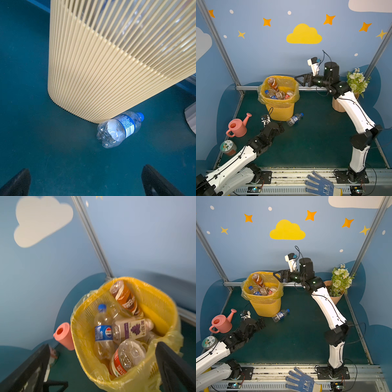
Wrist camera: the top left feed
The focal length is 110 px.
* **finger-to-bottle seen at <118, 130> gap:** 172 mm
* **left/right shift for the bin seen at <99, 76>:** Right by 25 mm
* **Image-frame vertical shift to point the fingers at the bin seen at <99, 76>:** Up
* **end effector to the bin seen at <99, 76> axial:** 105 mm
